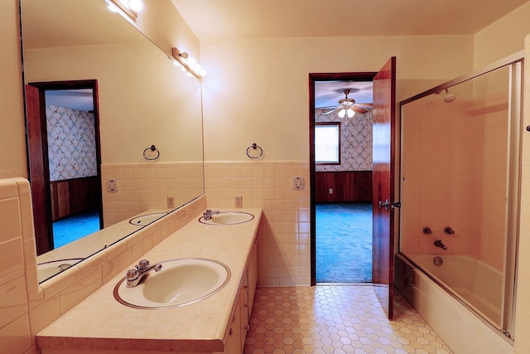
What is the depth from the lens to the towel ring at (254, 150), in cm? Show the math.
Edges: (245, 151), (263, 151)
Real size parallel to the image plane ≈ 17.3 cm
Size in pixels = 263 − 245 = 18 px
Focal length ≈ 260 px
Distance from the camera = focal length × real size ÷ size in pixels = 260 × 17.3 ÷ 18 = 249.9 cm
